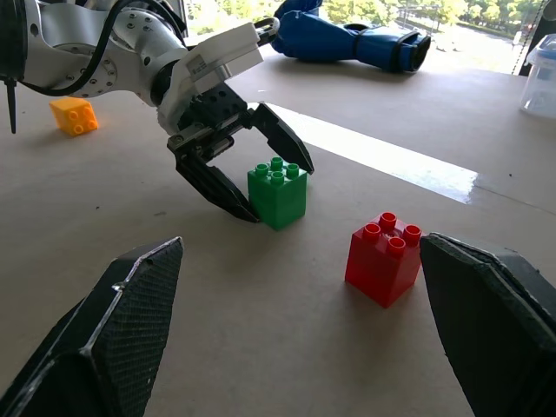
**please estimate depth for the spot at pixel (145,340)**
approx. 0.074 m

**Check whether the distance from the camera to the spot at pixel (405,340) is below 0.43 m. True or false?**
true

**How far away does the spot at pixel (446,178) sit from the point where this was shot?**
approx. 0.295 m

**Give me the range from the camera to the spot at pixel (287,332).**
approx. 0.179 m

